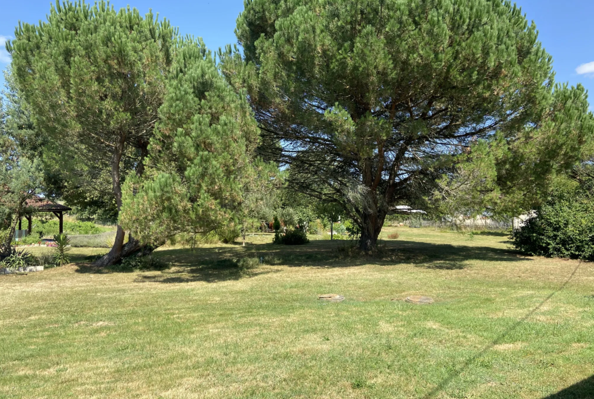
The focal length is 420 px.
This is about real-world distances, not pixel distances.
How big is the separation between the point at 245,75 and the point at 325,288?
26.1 feet

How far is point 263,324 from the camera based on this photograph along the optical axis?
261 inches

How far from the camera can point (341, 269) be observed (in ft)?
45.0

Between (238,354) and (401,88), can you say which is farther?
(401,88)

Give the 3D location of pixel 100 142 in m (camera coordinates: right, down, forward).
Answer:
(-6.55, -1.89, 13.90)

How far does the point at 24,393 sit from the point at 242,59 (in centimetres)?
1301

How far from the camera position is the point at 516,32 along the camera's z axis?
13.5m

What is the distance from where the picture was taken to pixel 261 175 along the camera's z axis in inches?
464

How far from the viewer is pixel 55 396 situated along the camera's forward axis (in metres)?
3.99

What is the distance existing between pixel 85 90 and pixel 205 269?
6.78 meters

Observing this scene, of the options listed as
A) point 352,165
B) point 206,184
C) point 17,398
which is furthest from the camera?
point 352,165

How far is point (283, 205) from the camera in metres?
24.7

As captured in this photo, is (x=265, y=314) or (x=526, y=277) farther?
(x=526, y=277)

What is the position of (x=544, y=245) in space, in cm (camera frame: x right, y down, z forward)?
(987, 184, 1665)

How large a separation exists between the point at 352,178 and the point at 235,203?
5.66 metres

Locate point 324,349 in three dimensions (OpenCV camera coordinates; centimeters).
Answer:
(34, 186, 518)

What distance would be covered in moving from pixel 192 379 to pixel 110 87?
10.8 meters

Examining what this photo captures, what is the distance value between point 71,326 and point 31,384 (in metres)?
2.81

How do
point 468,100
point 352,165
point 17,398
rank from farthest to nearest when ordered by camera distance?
point 352,165 → point 468,100 → point 17,398

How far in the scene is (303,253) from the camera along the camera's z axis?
61.1 ft

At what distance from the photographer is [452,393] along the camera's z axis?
3857 mm

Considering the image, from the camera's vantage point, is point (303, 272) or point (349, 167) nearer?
point (303, 272)

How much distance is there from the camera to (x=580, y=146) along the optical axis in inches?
527
